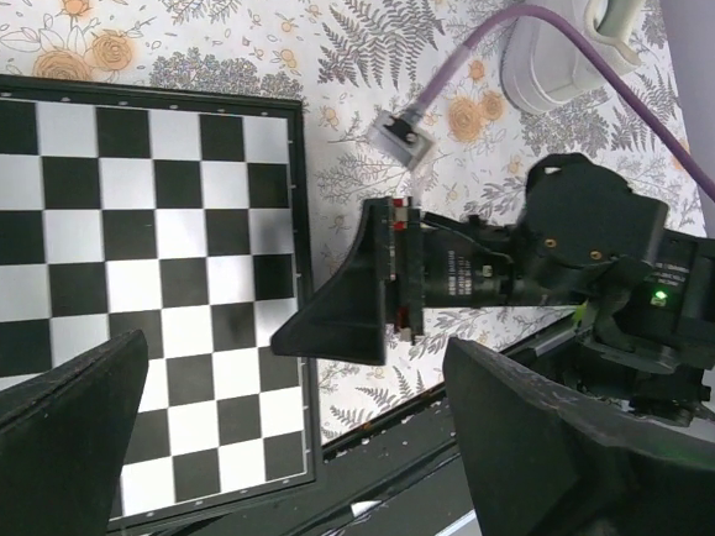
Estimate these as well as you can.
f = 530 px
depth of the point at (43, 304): 34 cm
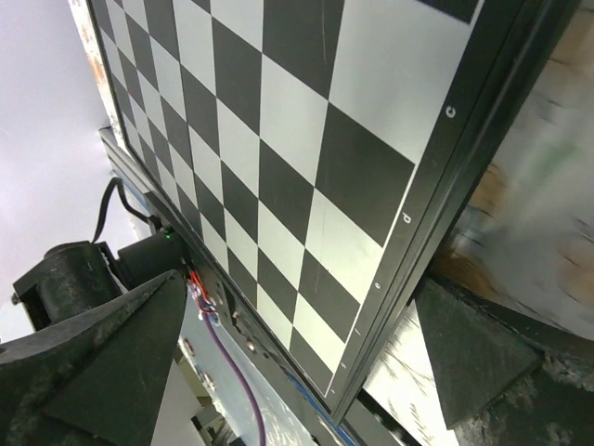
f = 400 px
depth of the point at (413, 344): 17 cm
